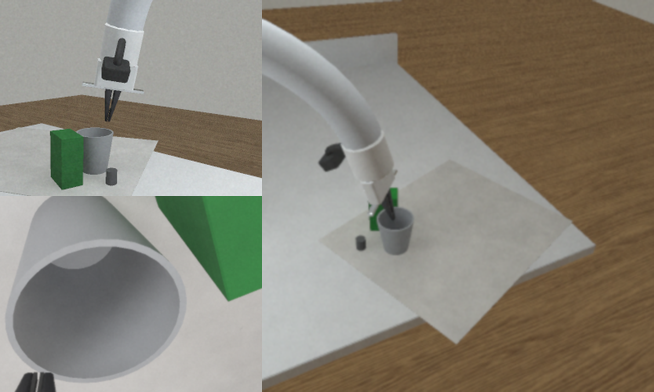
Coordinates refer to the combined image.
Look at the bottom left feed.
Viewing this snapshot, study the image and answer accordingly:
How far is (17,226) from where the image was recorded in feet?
0.693

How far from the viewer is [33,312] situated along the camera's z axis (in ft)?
0.604

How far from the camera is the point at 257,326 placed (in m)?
0.307

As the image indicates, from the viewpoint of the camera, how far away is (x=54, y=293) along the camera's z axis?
8.26 inches

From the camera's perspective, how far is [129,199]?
218 millimetres

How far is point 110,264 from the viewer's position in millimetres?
226

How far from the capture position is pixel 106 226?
0.153 meters
